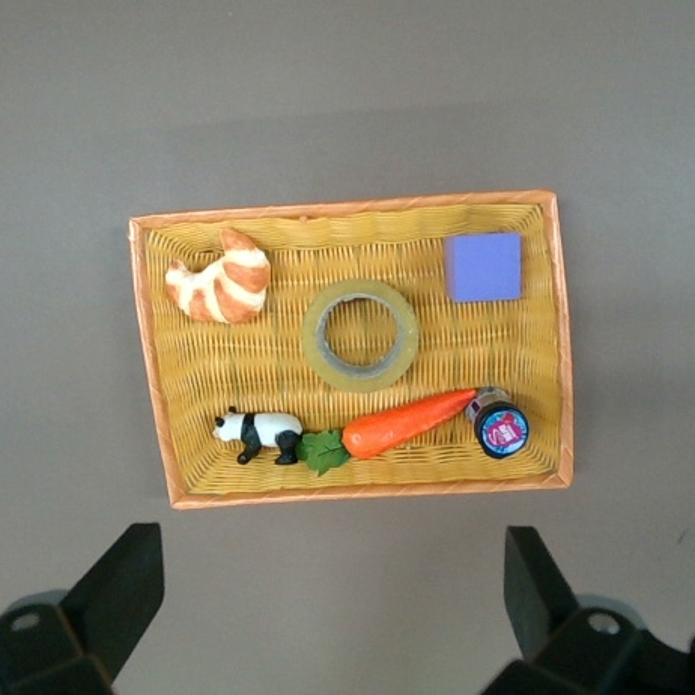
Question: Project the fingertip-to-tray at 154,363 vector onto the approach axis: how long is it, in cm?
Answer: 39 centimeters

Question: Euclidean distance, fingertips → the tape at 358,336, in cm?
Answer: 45 centimeters

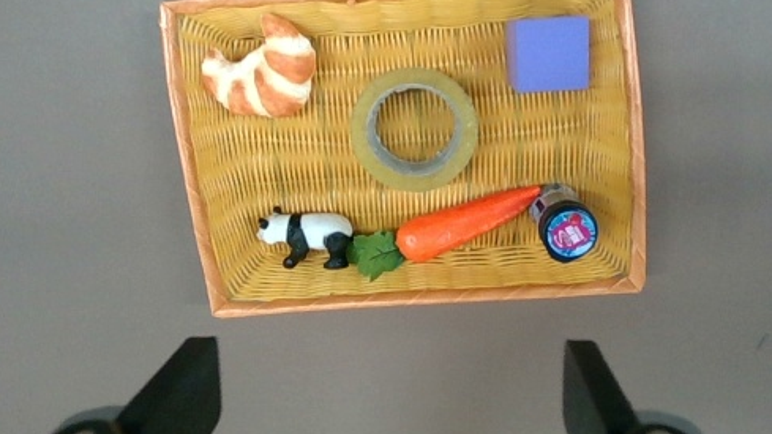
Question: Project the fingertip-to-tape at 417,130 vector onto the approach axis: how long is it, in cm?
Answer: 43 centimeters

